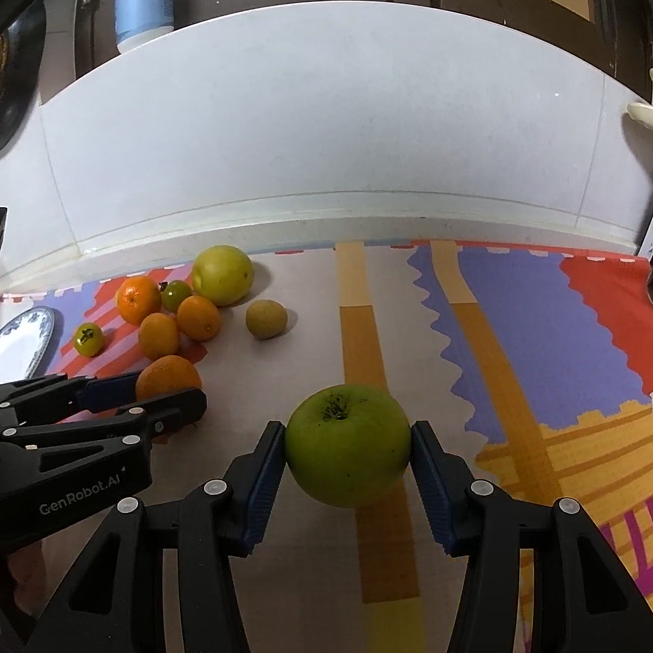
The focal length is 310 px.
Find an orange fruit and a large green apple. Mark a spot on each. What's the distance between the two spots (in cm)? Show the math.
Orange fruit: at (198, 319), depth ≈ 19.6 cm
Large green apple: at (347, 439), depth ≈ 9.6 cm
Gap in the image plane ≈ 11.3 cm
Depth gap = 19.6 - 9.6 = 10.0 cm
Total distance = sqrt(gap in the image plane^2 + depth gap^2) = sqrt(11.3^2 + 10.0^2) = 15.1 cm
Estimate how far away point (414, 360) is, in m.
0.194
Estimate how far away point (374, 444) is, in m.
0.096
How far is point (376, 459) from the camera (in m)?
0.095
